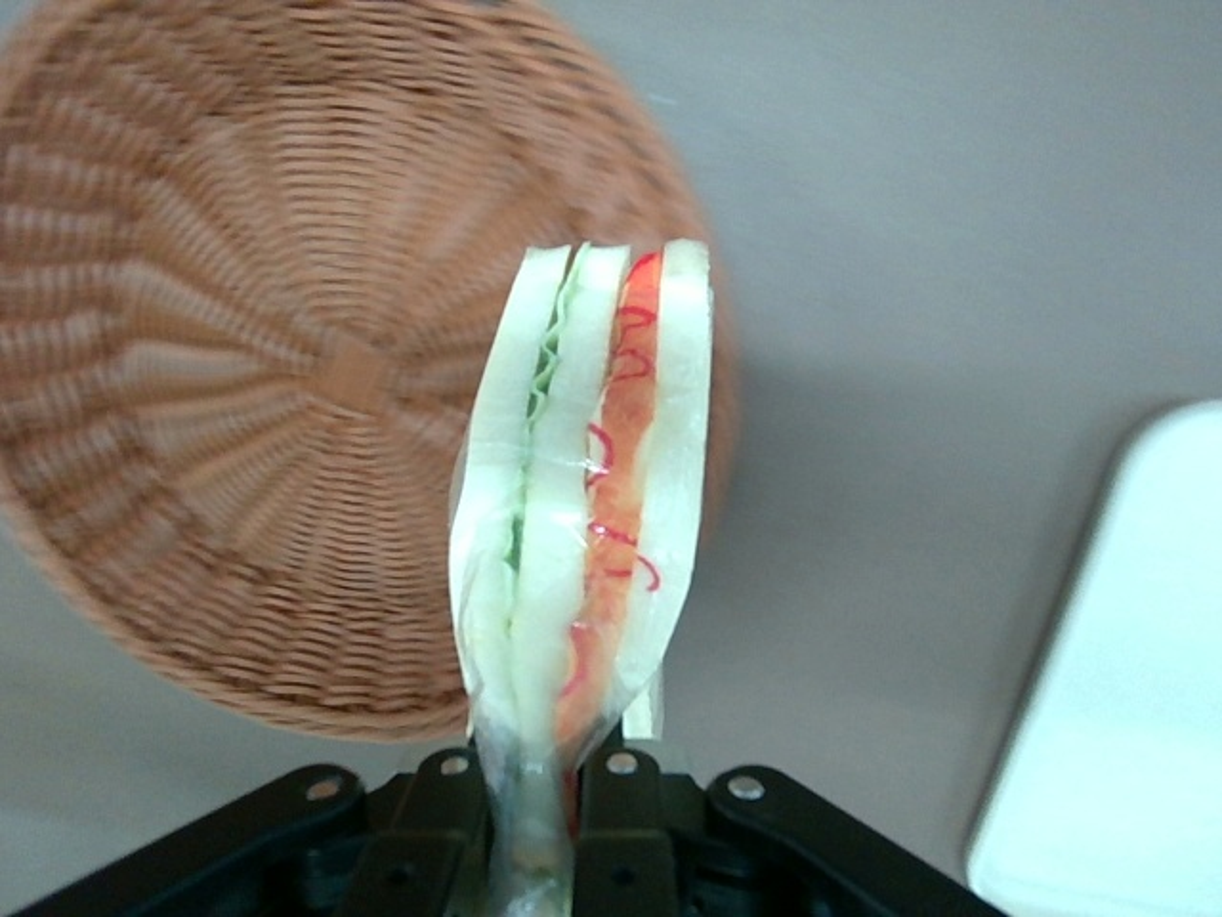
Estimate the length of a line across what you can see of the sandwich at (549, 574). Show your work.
Actual span ≈ 4.5 cm
Edges: (448, 566), (688, 587)
Span in the image = √((688 - 448)² + (587 - 566)²) = 241 px
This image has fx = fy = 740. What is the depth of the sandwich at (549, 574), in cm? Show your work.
Distance from the camera = focal length × actual span / span in the image = 740 × 4.5 / 241 = 13.8 cm
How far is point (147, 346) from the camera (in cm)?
30.9
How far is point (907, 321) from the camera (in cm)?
29.3
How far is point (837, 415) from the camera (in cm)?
30.6
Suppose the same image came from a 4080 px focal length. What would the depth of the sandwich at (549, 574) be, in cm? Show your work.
Distance from the camera = focal length × actual span / span in the image = 4080 × 4.5 / 241 = 76.2 cm
